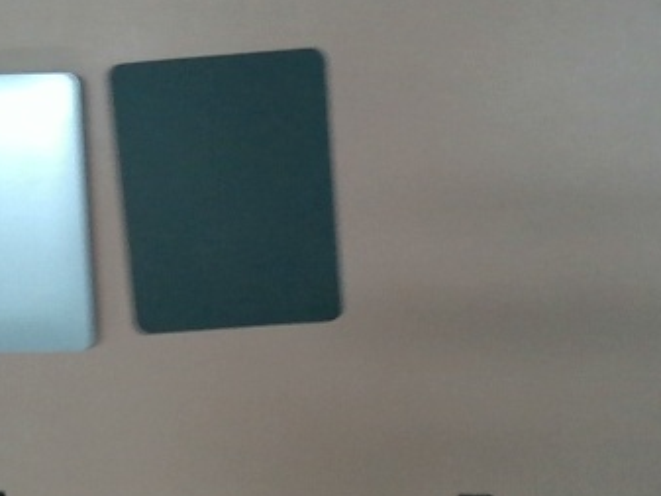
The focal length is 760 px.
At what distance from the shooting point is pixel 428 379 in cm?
61.2

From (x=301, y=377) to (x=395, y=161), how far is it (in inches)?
7.26

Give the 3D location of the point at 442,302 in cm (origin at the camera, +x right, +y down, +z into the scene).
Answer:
(8.7, 4.3, 60.3)

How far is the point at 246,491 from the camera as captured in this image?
0.617m

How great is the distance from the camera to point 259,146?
57.2 centimetres

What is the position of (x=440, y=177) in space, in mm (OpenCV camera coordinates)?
(83, -54, 586)

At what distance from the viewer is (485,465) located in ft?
2.057

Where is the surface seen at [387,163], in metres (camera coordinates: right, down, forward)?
(0.042, -0.064, 0.582)

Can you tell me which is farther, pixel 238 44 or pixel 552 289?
pixel 552 289

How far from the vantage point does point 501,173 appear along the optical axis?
1.933 feet

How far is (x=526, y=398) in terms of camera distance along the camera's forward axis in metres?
0.620

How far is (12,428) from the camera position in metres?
0.596

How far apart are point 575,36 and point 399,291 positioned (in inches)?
9.12

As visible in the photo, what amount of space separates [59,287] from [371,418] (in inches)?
10.52

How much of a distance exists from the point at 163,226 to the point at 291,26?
0.584 feet

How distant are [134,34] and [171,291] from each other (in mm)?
196

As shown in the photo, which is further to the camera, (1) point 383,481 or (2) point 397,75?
(1) point 383,481

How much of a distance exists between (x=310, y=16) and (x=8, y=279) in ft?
1.000

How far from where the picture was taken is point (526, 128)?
58.5 cm

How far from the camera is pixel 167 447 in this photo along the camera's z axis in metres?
0.607

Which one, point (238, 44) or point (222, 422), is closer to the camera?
point (238, 44)
